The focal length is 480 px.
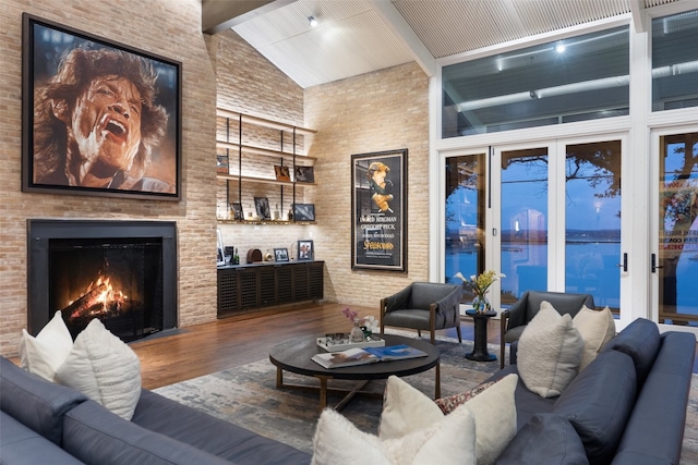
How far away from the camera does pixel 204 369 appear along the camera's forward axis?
4613mm

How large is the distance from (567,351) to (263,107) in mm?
7200

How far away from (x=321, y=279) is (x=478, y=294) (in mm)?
4361

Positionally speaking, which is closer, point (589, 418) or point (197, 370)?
point (589, 418)

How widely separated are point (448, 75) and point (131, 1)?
15.1 feet

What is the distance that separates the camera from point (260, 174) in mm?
8523

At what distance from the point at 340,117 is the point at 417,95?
1609 mm

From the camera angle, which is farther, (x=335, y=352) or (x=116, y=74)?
(x=116, y=74)

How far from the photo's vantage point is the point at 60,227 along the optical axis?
5309mm

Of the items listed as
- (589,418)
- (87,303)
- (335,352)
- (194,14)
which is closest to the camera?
(589,418)

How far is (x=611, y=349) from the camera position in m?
2.32

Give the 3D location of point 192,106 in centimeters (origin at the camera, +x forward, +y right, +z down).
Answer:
(675, -219, -177)

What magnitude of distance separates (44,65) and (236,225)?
3.59 meters

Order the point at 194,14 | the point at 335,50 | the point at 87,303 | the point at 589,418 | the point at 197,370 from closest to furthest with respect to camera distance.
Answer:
the point at 589,418 < the point at 197,370 < the point at 87,303 < the point at 194,14 < the point at 335,50

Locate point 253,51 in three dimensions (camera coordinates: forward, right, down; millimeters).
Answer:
(8461, -1675, -3178)

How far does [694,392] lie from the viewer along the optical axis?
392 centimetres

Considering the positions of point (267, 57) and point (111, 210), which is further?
point (267, 57)

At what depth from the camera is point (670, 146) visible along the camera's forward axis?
5844mm

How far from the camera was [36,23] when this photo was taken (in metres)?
5.11

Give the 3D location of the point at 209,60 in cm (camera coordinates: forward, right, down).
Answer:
(696, -201, -249)

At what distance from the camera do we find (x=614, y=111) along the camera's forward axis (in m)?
6.14

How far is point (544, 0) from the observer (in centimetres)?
621

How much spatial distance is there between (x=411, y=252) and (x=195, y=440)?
6005 mm
